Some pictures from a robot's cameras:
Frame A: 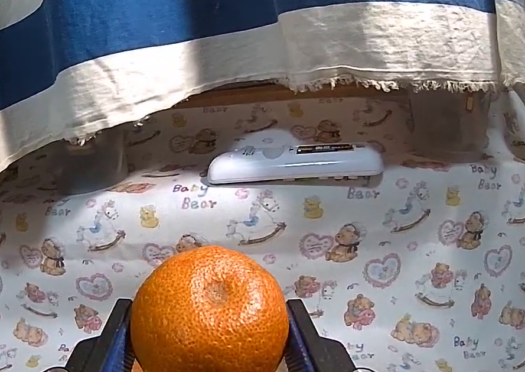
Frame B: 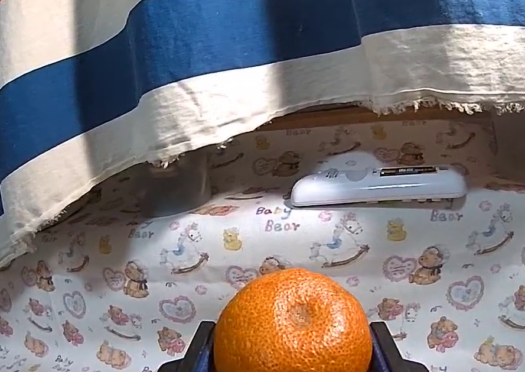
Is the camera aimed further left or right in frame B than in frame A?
left
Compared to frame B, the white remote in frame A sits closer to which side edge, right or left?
left
